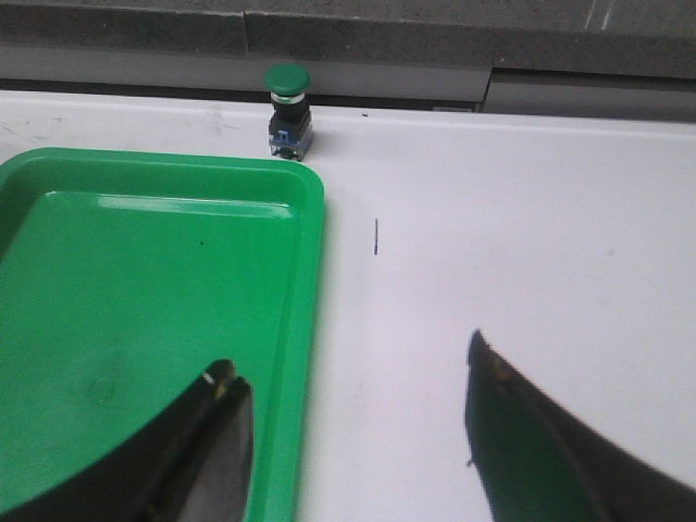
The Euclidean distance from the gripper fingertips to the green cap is 367 mm.
